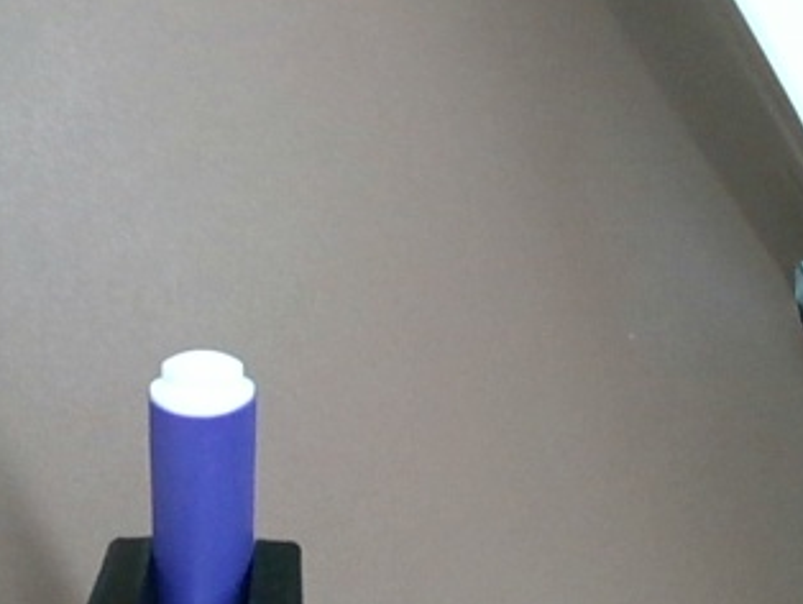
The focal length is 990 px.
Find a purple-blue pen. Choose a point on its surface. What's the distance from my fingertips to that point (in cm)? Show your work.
Where the fingertips would meet: pixel (201, 603), depth ≈ 16.4 cm
Purple-blue pen: pixel (200, 397), depth ≈ 14.1 cm
Ahead = object depth − fingertip depth = 14.1 − 16.4 = -2.3 cm
Right of the fingertips ≈ 0.1 cm
Down from the fingertips ≈ -3.8 cm
Total distance = √(ahead² + right² + down²) = √((-2.3)² + 0.1² + (-3.8)²) = 4.4 cm
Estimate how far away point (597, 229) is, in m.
0.391
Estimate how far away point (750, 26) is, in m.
0.434
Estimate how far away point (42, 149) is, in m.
0.339
